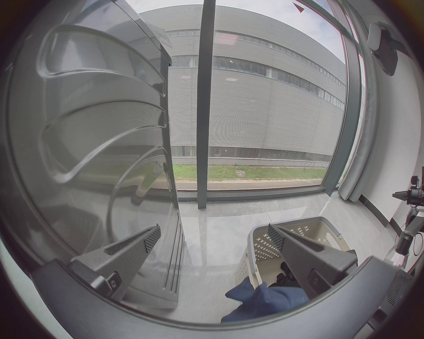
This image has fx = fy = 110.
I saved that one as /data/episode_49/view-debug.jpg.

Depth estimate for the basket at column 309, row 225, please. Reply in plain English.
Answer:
Relative to the camera, the basket at column 309, row 225 sits at a depth of 35.4 cm.
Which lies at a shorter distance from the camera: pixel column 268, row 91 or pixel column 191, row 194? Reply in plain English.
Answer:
Between pixel column 191, row 194 and pixel column 268, row 91, the nearer to the camera turns out to be pixel column 268, row 91.
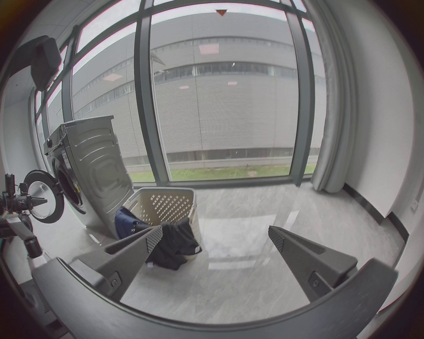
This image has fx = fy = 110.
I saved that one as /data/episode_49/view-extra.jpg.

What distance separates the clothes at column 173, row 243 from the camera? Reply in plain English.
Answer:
The camera sees the clothes at column 173, row 243 at a depth of 36.8 cm.
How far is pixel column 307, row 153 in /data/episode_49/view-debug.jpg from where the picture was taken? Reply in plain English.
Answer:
Along the camera's viewing axis, pixel column 307, row 153 in /data/episode_49/view-debug.jpg is 88.1 cm out.
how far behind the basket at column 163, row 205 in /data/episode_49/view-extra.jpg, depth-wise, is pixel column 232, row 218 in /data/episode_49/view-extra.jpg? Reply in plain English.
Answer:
From the camera, pixel column 232, row 218 in /data/episode_49/view-extra.jpg is more distant than the basket at column 163, row 205 in /data/episode_49/view-extra.jpg by 14.7 cm.
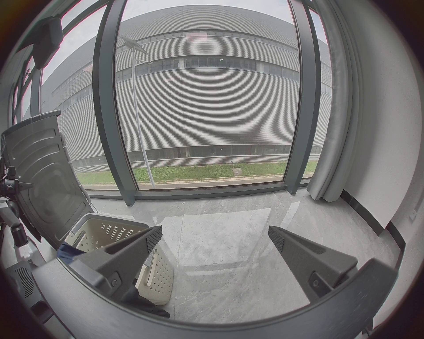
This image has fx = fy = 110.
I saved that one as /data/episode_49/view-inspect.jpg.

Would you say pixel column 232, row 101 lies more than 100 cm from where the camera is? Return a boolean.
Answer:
false
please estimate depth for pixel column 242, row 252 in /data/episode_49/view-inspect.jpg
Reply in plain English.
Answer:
In camera coordinates, pixel column 242, row 252 in /data/episode_49/view-inspect.jpg has a depth of 53.8 cm.
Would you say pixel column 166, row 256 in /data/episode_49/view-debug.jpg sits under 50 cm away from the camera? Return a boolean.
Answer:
true
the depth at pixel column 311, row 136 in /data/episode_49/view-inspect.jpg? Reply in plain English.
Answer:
The distance between the lens and pixel column 311, row 136 in /data/episode_49/view-inspect.jpg is 69.5 cm.
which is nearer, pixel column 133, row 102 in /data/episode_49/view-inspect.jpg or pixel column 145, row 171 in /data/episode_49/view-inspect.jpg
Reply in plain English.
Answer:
Looking at pixel column 133, row 102 in /data/episode_49/view-inspect.jpg and pixel column 145, row 171 in /data/episode_49/view-inspect.jpg, what sits nearer the lens is pixel column 133, row 102 in /data/episode_49/view-inspect.jpg.
